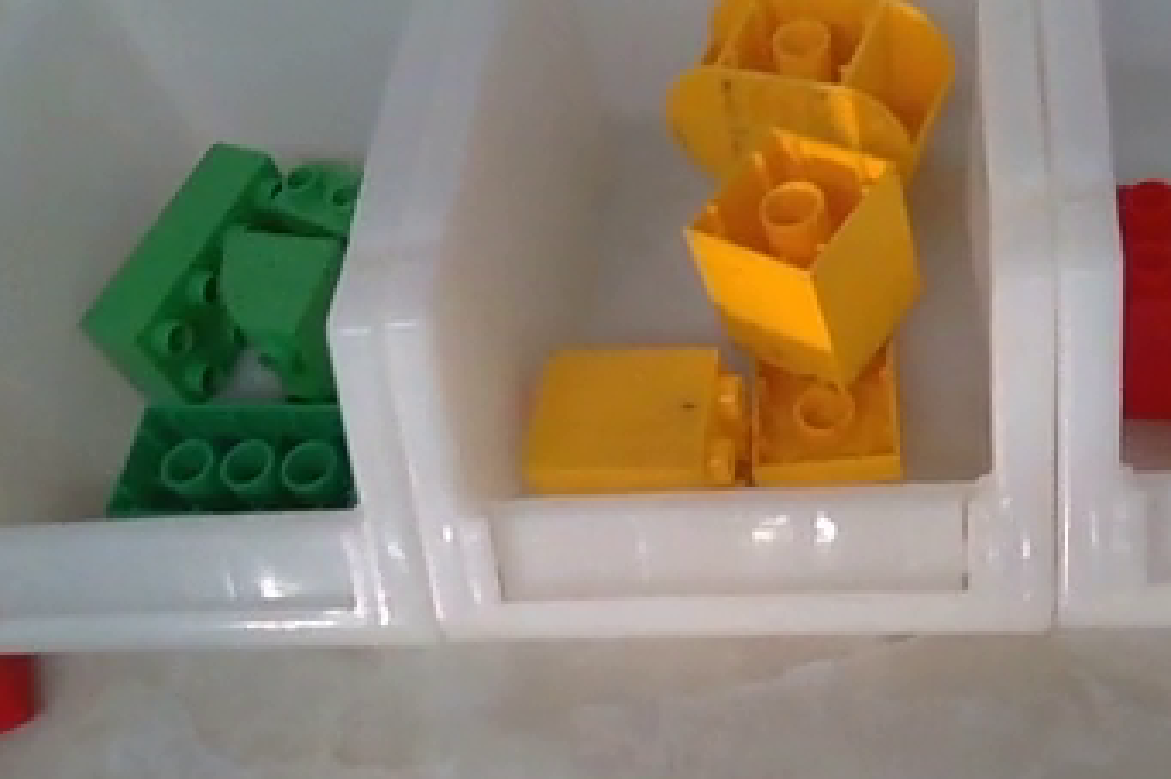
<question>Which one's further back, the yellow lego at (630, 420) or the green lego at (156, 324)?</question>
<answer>the green lego</answer>
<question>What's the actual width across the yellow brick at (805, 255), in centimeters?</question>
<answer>4.7 cm</answer>
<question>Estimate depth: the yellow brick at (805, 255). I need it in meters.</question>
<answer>0.272 m</answer>
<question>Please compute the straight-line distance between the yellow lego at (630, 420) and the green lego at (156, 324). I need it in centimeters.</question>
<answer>13.2 cm</answer>
